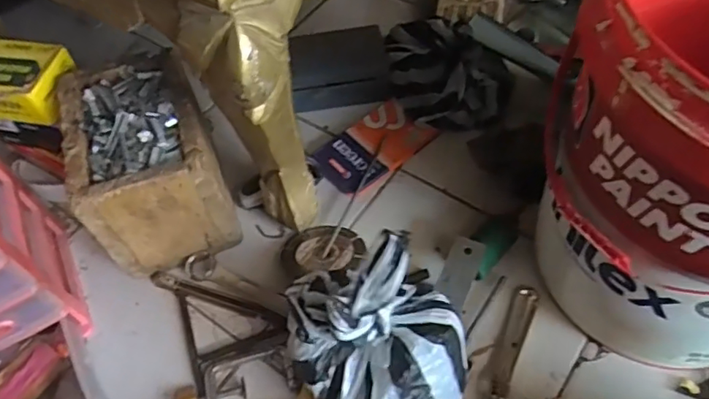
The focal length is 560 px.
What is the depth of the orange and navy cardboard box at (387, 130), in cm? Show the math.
Opposite edges: (341, 192), (427, 125)
Real size ≈ 14.8 cm
Size in pixels = √((427 - 341)² + (192 - 125)²) = 109 px
Depth = focal length · real size / size in pixels = 560 · 14.8 / 109 = 76.0 cm
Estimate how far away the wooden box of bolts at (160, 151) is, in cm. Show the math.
Opposite edges: (107, 67), (171, 266)
Real size ≈ 25.0 cm
Size in pixels = √((171 - 107)² + (266 - 67)²) = 209 px
Depth = focal length · real size / size in pixels = 560 · 25.0 / 209 = 67.0 cm
